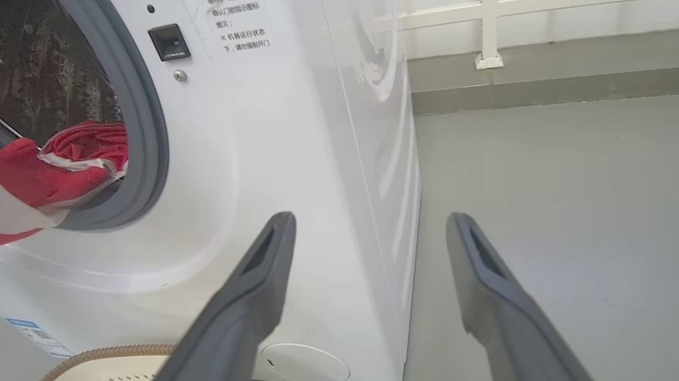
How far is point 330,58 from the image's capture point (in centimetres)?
24.1

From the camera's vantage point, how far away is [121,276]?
0.428 metres

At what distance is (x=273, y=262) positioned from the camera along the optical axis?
0.279 feet

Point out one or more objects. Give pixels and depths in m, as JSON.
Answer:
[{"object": "white washing machine", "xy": [297, 116], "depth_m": 0.232}, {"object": "white railing", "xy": [487, 2], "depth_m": 0.841}, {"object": "basket", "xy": [95, 354], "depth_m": 0.469}]

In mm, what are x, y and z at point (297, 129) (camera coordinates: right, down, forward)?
(-26, -38, 239)

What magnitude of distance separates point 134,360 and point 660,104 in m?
1.074

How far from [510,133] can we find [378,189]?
597 mm

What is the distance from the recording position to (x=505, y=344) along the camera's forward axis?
2.51 inches

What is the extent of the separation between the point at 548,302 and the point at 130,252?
51.7 cm

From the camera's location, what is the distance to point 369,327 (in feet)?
1.203

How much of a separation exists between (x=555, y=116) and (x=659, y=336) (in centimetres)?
54.6

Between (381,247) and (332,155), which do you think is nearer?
(332,155)

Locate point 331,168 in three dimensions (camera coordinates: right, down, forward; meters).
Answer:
(-0.005, -0.015, 0.254)

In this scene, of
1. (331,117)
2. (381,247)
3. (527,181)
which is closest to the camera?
(331,117)

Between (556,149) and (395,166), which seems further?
(556,149)

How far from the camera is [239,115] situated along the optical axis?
241 mm

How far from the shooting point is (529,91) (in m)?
0.853

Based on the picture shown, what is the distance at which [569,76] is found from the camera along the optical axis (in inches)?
32.27
